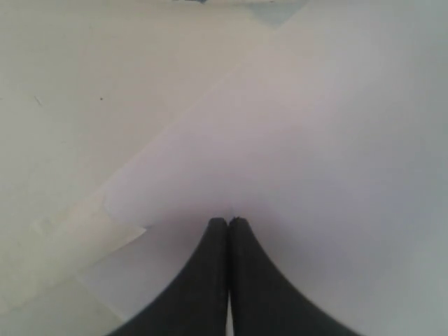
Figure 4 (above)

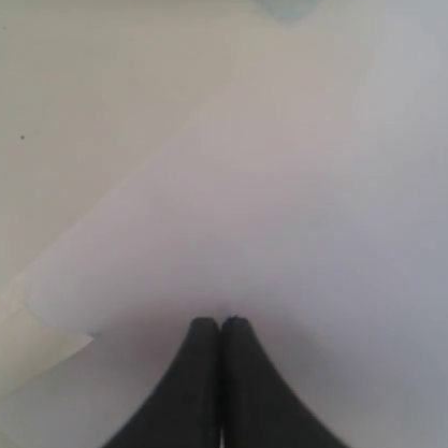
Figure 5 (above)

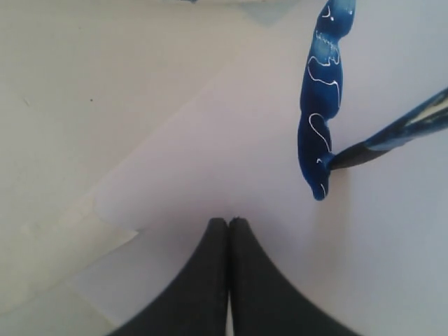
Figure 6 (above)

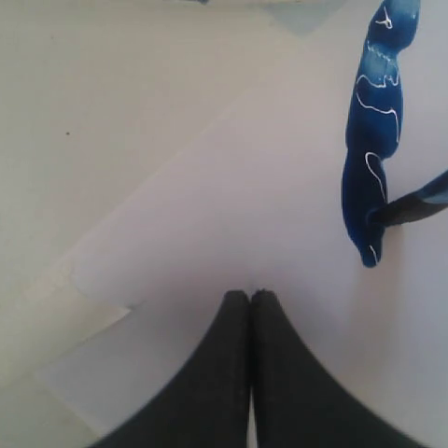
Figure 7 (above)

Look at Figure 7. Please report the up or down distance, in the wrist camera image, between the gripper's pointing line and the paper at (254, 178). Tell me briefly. I'd say 27 mm up.
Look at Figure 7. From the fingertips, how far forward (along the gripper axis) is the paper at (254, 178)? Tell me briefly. Roughly 42 mm.
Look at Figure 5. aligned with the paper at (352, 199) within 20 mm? No
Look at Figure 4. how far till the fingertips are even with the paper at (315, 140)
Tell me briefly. The paper at (315, 140): 53 mm.
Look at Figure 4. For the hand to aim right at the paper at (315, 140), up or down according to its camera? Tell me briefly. Camera frame says up.
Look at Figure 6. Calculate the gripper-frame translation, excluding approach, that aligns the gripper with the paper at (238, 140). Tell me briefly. Correction is 5 mm to the right and 24 mm up.
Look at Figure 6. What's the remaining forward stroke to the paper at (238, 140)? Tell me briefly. 41 mm in the pointing direction.
